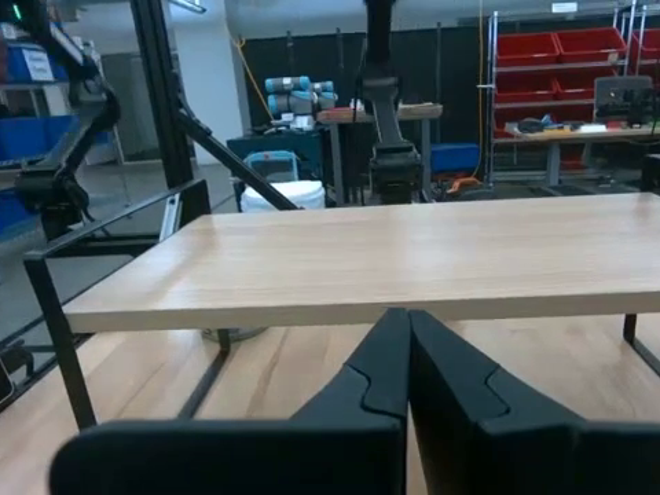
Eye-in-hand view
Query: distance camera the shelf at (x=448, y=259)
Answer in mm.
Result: 261 mm
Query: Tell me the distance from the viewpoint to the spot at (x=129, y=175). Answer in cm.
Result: 470.3 cm
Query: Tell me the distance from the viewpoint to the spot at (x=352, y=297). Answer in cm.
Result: 22.4 cm
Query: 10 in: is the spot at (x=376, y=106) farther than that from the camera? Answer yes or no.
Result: yes
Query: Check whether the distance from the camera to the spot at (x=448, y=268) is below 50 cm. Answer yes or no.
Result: yes
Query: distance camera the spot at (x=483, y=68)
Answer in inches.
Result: 153.5 in
